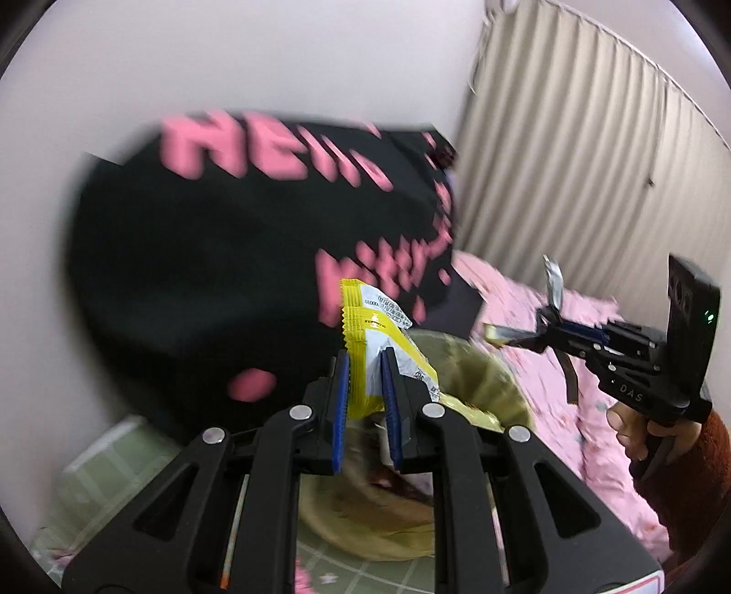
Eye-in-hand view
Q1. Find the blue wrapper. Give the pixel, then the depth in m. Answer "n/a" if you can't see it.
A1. n/a

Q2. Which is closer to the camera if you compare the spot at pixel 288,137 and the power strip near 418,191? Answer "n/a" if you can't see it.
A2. n/a

